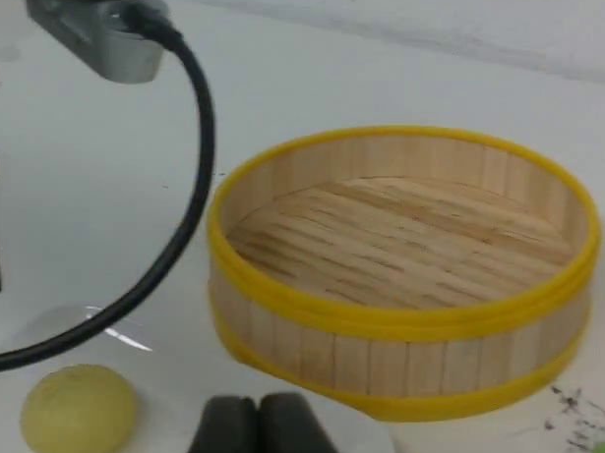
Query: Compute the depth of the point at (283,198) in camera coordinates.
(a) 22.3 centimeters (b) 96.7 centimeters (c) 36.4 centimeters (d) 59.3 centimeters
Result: d
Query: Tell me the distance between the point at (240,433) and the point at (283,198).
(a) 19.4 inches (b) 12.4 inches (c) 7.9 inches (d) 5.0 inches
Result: a
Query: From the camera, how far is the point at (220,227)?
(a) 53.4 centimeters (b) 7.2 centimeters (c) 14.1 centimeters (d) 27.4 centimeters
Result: a
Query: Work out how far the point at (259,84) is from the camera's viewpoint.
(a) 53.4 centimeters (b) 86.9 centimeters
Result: b
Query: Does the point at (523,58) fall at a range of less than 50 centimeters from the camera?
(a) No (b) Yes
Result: a
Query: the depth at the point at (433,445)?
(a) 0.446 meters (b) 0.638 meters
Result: a
